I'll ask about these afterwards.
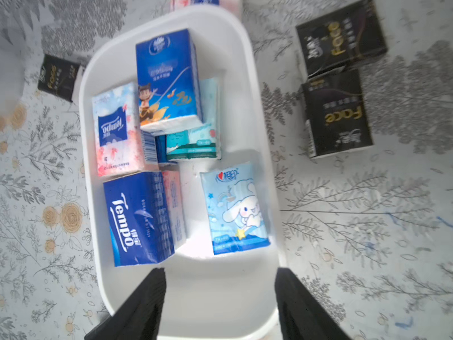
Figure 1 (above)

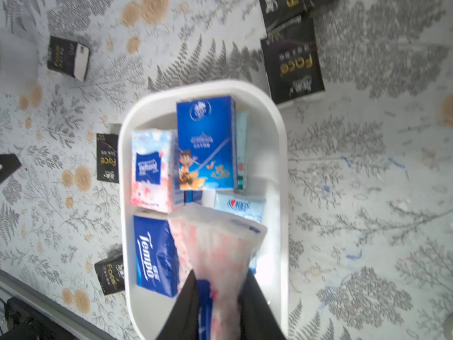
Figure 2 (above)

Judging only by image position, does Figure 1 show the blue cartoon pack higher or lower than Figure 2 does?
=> Lower.
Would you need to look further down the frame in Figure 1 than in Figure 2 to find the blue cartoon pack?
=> Yes.
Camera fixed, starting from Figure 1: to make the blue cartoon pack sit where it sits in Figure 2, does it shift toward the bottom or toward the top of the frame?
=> Toward the top.
